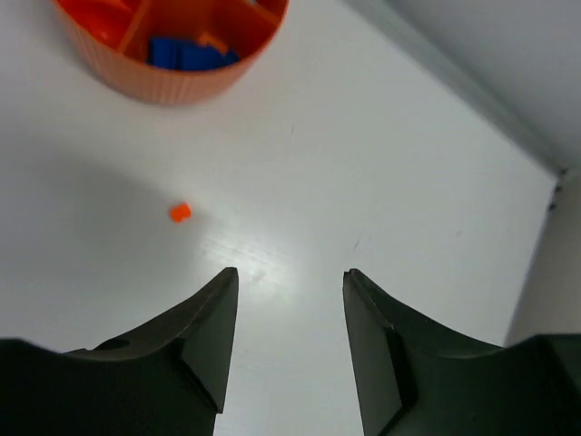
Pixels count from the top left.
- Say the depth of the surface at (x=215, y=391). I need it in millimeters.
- Roughly 96 millimeters from the viewpoint.
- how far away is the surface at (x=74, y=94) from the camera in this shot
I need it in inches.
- Maybe 10.6 inches.
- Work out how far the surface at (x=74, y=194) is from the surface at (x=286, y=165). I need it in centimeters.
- Around 17.8 centimeters, point to point.
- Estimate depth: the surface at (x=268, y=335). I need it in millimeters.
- Maybe 340 millimeters.
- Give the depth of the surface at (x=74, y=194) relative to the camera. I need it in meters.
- Somewhere near 0.273 meters.
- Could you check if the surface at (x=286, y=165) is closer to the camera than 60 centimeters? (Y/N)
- Y
